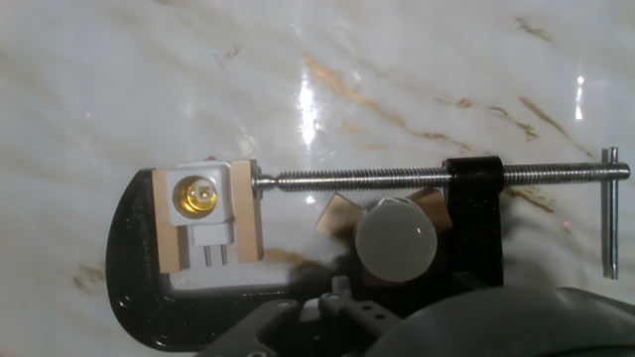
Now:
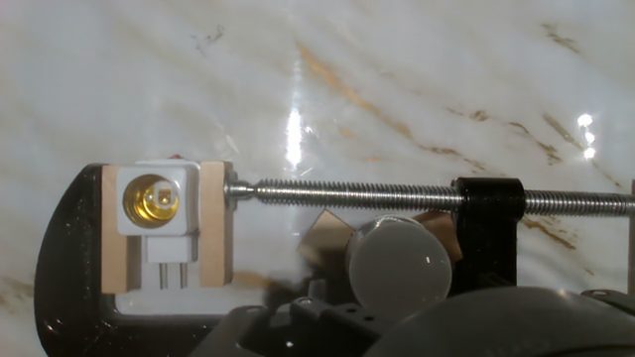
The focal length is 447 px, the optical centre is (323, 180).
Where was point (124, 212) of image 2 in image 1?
[174, 207]
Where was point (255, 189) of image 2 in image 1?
[277, 181]
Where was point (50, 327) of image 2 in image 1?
[121, 303]
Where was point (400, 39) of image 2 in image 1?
[391, 42]
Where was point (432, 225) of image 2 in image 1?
[426, 201]
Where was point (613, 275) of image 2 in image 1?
[589, 233]
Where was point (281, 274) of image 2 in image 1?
[302, 248]
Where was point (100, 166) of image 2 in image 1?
[150, 170]
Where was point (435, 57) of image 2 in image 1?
[422, 55]
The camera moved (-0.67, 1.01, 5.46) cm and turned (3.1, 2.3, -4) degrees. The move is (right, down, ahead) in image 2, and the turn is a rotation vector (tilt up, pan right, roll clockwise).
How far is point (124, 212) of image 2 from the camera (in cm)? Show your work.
In image 1: (174, 207)
Lens distortion: small
With the camera's turn undone = (174, 207) rotated by (-3.1, -2.3, 4) degrees = (151, 221)
Shift in x = 151 - 124 = 27 px
Pixels from centre = 151 - 323 = -172 px
Depth = (focal length · move right - pixels from centre · move ahead) / shift = (447 · (-0.67) - (-172) · 5.46) / 27 = (-299.49 - (-939.12)) / 27 = 639.63 / 27 = 23.7 cm
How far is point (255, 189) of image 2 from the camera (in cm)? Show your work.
In image 1: (277, 181)
Lens distortion: small
With the camera's turn undone = (277, 181) rotated by (-3.1, -2.3, 4) degrees = (258, 201)
Shift in y = 201 - 189 = 12 px
Pixels from centre = 201 - 180 = 21 px
Depth = (focal length · move down - pixels from centre · move ahead) / shift = (447 · 1.01 - 21 · 5.46) / 12 = (451.47 - 114.66) / 12 = 336.81 / 12 = 28.1 cm
